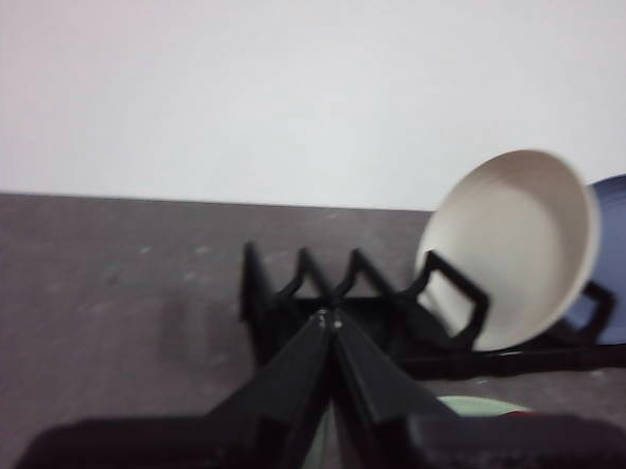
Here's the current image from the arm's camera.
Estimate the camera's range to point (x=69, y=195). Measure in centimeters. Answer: Around 70.9 cm.
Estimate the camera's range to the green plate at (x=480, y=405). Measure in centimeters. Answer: Around 34.7 cm.
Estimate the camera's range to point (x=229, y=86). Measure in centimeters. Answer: Around 70.1 cm.
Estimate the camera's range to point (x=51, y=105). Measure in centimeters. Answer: Around 65.7 cm.
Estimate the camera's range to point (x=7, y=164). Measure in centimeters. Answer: Around 67.3 cm.
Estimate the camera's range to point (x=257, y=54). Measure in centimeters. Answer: Around 68.9 cm.
